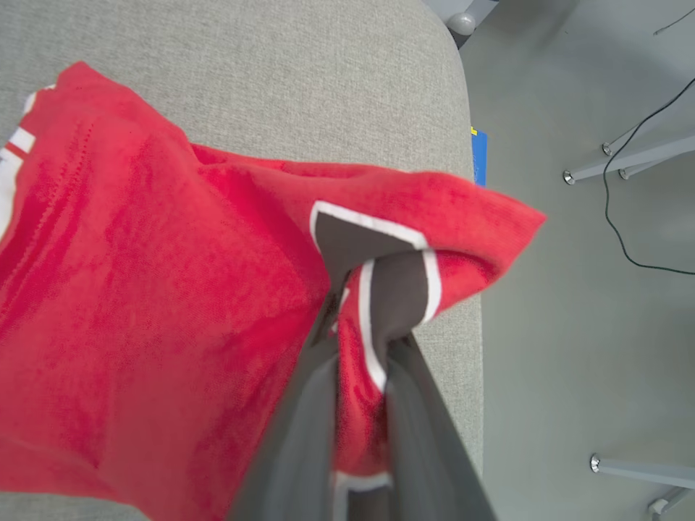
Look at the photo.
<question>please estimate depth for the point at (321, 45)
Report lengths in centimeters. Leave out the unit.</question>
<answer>24.9</answer>
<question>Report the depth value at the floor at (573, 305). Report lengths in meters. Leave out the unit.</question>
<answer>1.110</answer>
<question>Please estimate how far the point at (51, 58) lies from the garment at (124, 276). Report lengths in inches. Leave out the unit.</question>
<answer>5.1</answer>
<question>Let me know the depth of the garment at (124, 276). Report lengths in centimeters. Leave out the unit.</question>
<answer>14.6</answer>
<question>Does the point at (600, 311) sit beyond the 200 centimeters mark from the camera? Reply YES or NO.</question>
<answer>NO</answer>
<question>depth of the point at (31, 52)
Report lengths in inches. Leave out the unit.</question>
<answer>6.8</answer>
